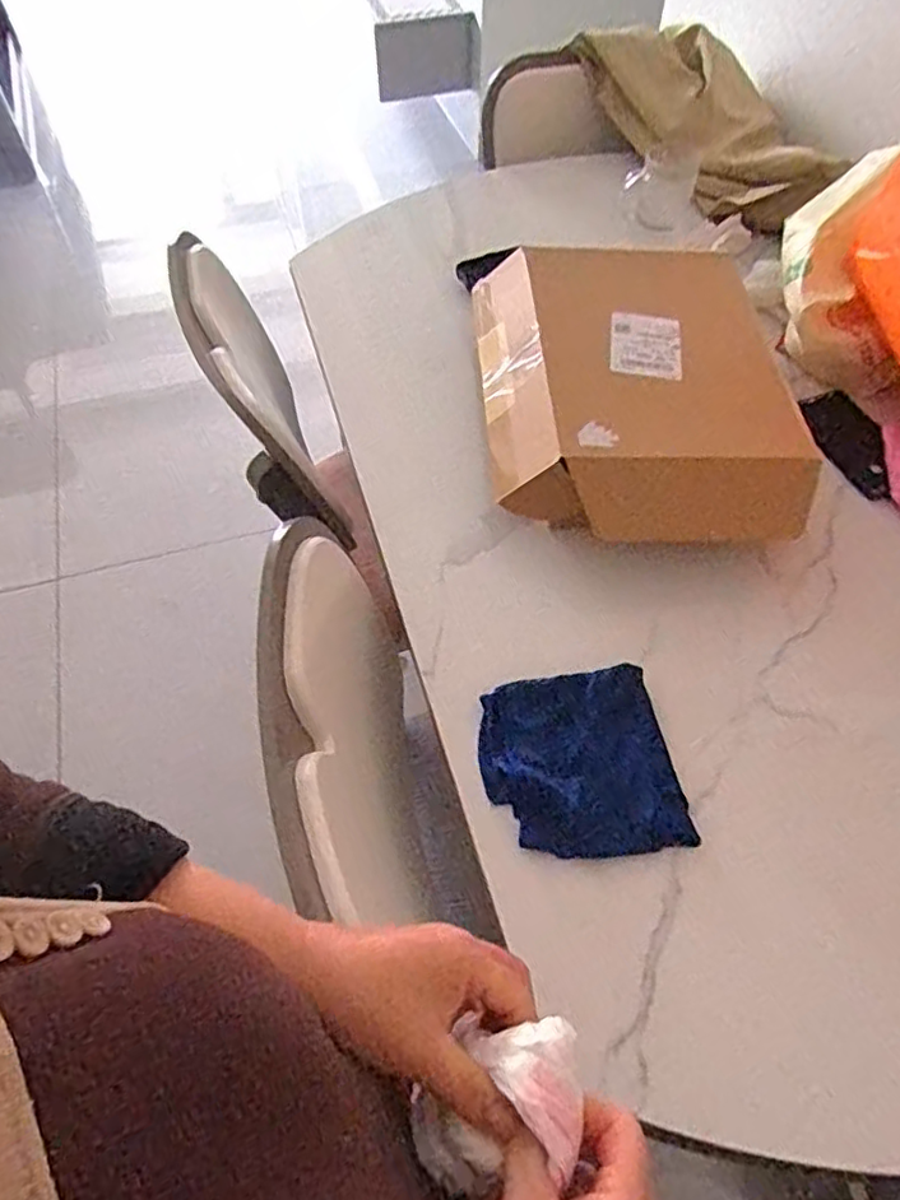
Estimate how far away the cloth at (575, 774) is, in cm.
62.6
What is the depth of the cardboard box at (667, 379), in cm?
82.5
